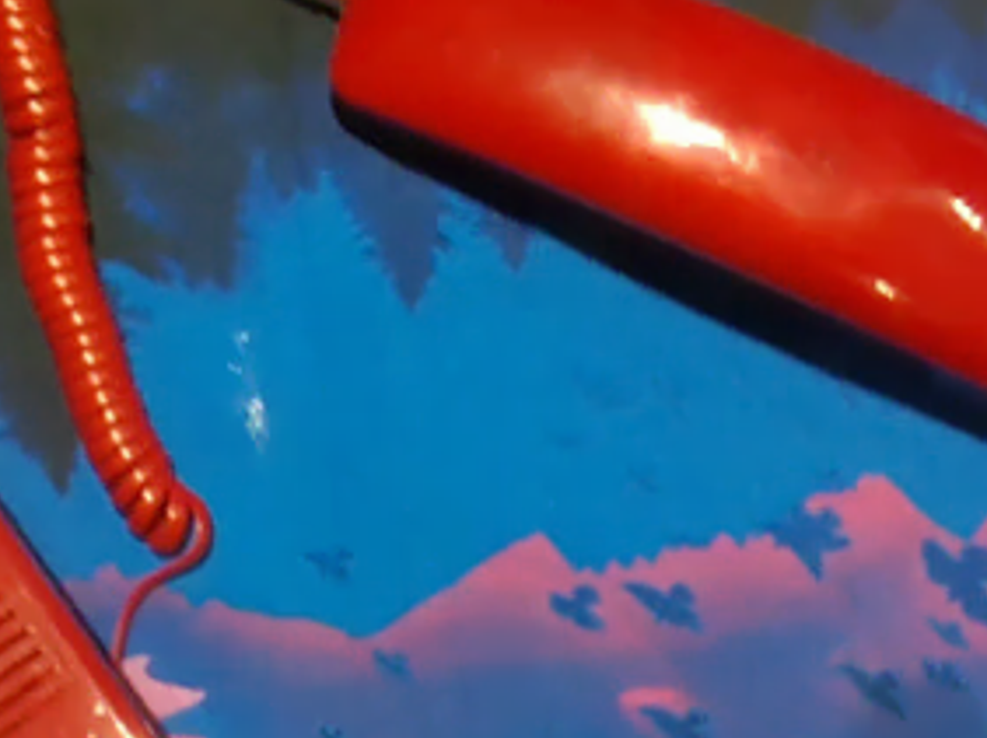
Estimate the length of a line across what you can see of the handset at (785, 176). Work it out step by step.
Physical size ≈ 4.5 cm
Opposite edges: (741, 274), (839, 58)
Size in pixels = √((839 - 741)² + (274 - 58)²) = 237 px
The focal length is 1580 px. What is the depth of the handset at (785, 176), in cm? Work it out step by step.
Distance from the camera = focal length · physical size / size in pixels = 1580 · 4.5 / 237 = 30.0 cm
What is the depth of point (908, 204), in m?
0.309
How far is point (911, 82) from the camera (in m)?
0.347
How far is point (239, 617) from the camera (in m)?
0.349
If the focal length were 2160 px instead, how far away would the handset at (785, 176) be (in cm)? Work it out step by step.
Distance from the camera = focal length · physical size / size in pixels = 2160 · 4.5 / 237 = 41.0 cm
